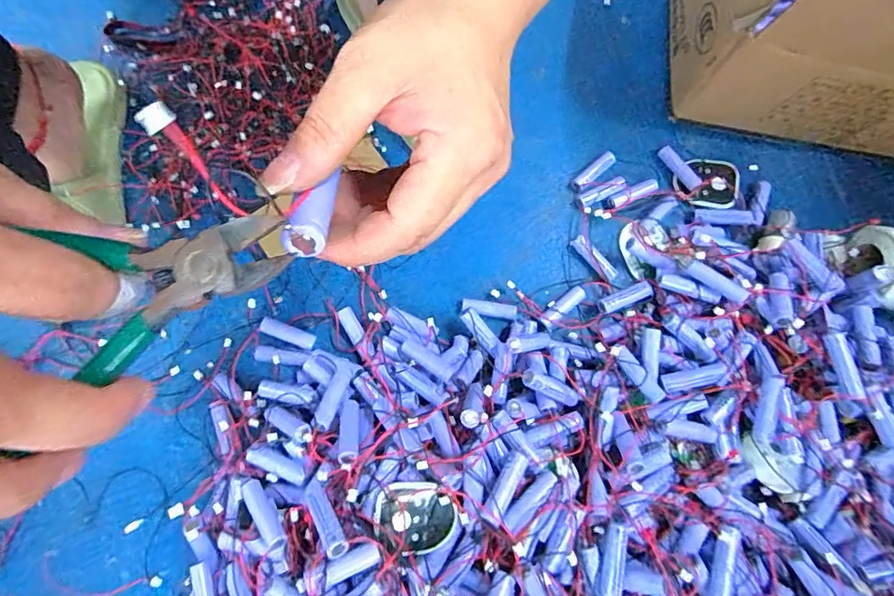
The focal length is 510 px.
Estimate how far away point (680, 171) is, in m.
0.505
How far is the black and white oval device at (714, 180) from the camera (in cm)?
51.0
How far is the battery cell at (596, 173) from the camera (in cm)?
51.5
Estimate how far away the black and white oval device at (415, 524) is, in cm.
35.6
